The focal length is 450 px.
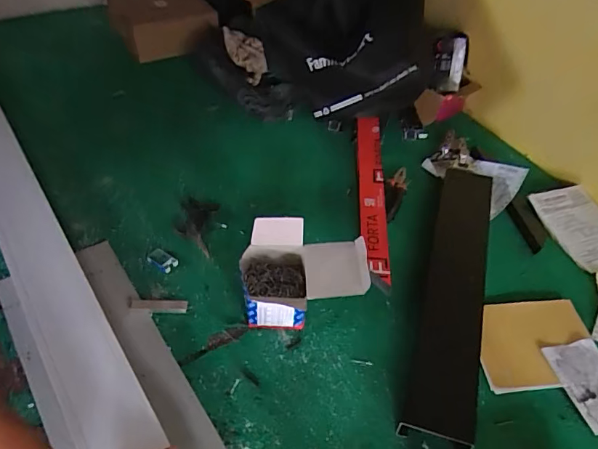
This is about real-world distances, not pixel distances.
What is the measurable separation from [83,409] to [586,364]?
2.612ft

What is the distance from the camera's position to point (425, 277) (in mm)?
829

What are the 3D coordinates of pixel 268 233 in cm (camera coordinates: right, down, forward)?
(-5.1, 1.8, 76.1)

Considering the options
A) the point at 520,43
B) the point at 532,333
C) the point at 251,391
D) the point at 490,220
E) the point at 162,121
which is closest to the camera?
the point at 251,391

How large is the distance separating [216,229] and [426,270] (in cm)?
42.0

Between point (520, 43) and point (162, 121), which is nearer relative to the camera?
point (520, 43)

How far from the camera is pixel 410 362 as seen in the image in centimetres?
72.3

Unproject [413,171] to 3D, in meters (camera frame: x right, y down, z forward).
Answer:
(0.268, -0.119, 1.062)

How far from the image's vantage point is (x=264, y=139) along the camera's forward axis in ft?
3.923

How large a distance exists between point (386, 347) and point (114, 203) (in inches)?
23.79

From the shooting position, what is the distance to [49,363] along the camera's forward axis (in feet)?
2.188

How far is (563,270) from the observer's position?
0.882 metres

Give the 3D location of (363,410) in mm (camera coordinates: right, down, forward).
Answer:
(100, 288, 664)

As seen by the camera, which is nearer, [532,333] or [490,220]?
[532,333]

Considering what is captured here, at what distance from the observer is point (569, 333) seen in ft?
2.522

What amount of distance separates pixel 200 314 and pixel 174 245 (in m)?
0.173

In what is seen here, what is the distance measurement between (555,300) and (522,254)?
0.390ft

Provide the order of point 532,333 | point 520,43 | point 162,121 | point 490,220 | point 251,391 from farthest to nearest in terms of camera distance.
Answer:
point 162,121
point 520,43
point 490,220
point 532,333
point 251,391

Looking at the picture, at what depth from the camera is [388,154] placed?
1.085 m

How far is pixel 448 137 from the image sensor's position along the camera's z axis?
1.146 metres

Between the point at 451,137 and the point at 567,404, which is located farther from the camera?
the point at 451,137

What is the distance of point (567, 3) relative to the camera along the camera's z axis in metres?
1.030

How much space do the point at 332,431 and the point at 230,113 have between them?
85.2cm
